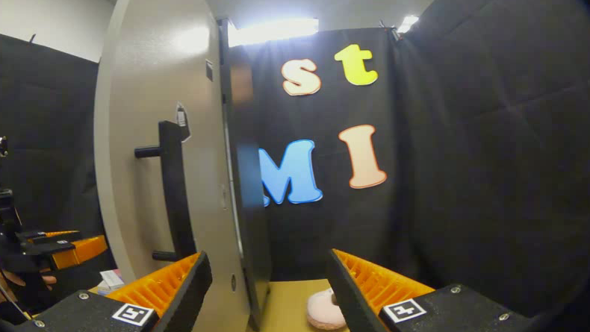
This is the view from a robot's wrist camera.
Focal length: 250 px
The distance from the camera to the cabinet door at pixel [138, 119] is 18 centimetres.
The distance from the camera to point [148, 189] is 19 centimetres.
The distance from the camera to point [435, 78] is 82 centimetres.
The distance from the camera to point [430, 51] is 81 centimetres.
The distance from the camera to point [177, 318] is 8 centimetres.
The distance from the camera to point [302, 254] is 101 centimetres.
